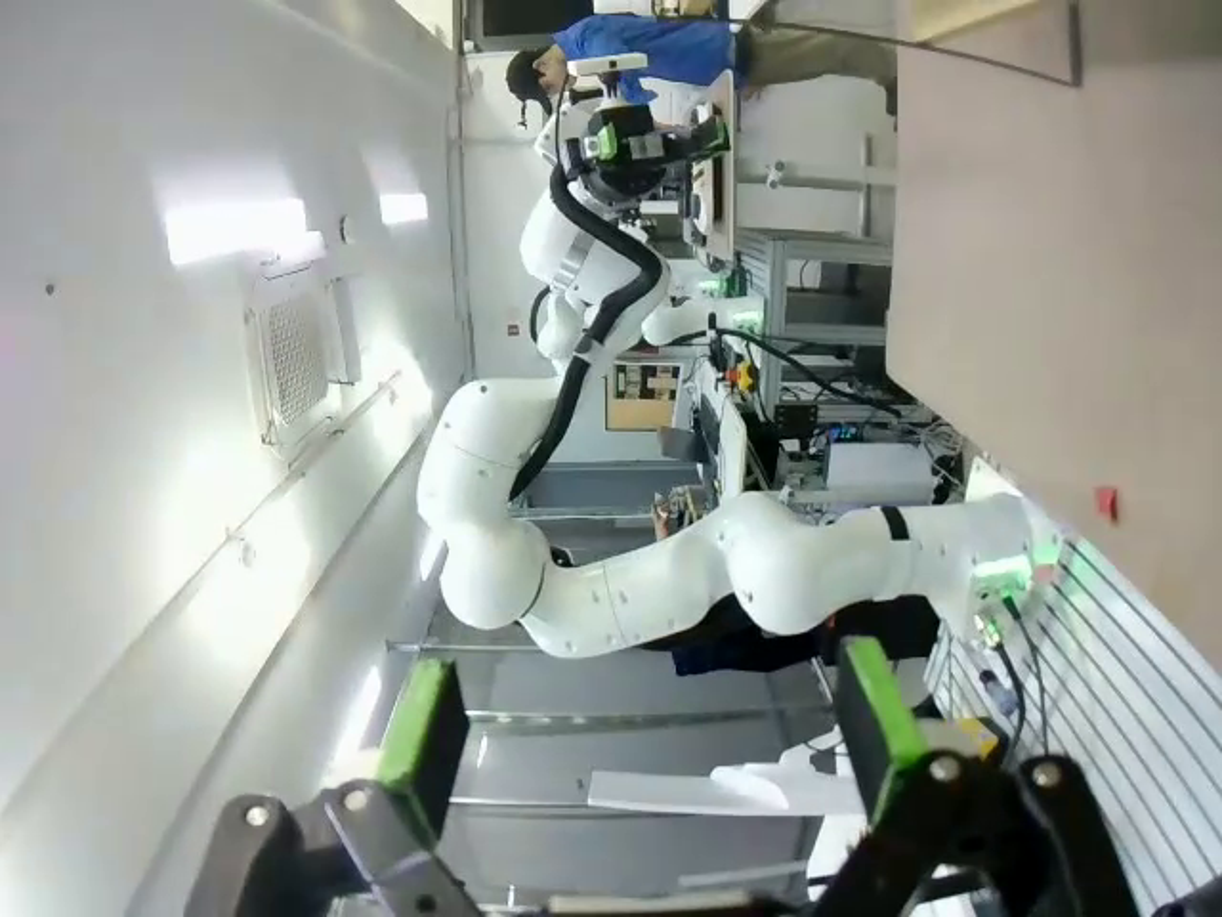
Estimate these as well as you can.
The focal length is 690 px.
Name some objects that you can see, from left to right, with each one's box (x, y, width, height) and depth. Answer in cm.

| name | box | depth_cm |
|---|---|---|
| ceiling light | [164, 199, 143, 67] | 198.1 |
| white wall vent | [244, 250, 98, 210] | 276.2 |
| ceiling light | [380, 193, 48, 32] | 420.8 |
| brown bulletin board | [605, 361, 77, 71] | 310.0 |
| metal workbench frame | [737, 229, 193, 193] | 212.8 |
| small red block | [1094, 485, 25, 38] | 44.4 |

